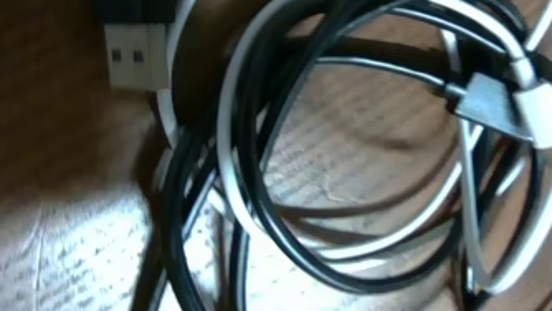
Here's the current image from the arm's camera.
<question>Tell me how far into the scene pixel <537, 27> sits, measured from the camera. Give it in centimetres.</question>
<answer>14.9 centimetres.</answer>
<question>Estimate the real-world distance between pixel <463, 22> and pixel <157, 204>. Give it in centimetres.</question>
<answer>8.6 centimetres.</answer>
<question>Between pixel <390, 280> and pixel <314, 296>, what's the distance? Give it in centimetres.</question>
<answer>2.3 centimetres.</answer>
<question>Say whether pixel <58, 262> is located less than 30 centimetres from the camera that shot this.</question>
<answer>Yes.</answer>
